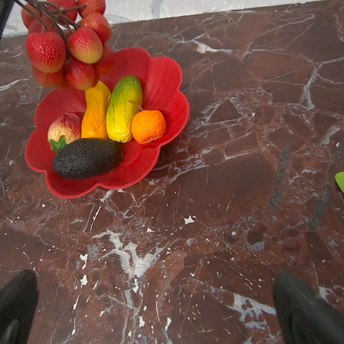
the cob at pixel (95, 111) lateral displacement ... 8.4 cm to the left
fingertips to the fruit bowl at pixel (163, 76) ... 2.2 cm to the right / 0.4 cm up / 32.3 cm forward
